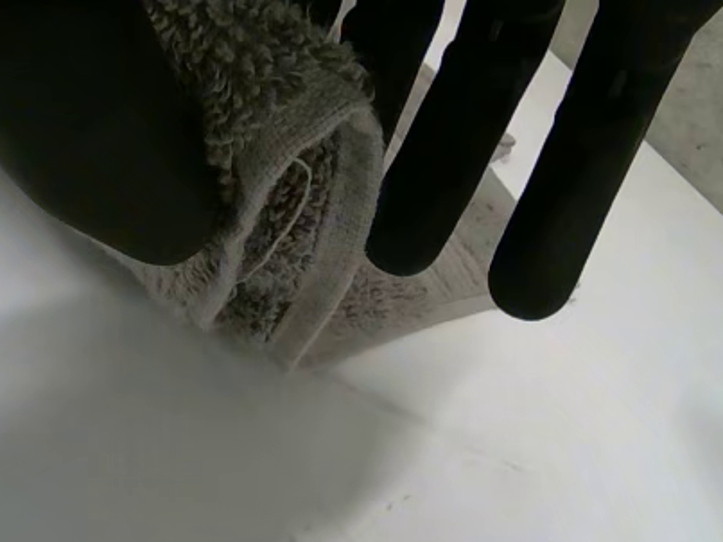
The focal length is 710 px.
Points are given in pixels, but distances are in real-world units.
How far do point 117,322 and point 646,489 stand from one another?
18.8 cm

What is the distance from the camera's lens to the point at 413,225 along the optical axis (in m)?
0.133

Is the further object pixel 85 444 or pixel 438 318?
pixel 438 318

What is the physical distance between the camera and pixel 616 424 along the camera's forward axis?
0.266 m

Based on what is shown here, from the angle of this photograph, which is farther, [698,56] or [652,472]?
[698,56]

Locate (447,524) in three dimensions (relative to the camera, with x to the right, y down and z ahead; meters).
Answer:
(0.022, 0.066, 0.183)

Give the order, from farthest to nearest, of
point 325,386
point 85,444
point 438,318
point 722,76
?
point 722,76
point 438,318
point 325,386
point 85,444

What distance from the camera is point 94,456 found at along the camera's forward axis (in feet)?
0.460

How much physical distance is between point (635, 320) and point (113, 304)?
0.838 ft

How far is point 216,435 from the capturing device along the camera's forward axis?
0.160m

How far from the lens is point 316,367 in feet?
0.640

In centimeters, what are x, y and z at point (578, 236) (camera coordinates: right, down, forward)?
(3.7, -0.6, 12.4)

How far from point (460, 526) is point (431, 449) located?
0.023 meters

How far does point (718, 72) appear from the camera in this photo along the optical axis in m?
0.592

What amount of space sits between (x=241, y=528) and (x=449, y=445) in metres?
0.076

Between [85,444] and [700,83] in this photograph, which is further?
[700,83]

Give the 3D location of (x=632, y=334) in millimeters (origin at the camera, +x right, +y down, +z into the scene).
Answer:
(122, 29, 328)

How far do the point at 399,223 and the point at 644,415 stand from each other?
193 millimetres

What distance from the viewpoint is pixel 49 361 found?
0.149m

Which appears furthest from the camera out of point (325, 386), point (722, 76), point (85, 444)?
point (722, 76)

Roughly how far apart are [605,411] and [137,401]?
182mm

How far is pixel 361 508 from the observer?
0.559 feet

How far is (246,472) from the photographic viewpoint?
6.23 inches
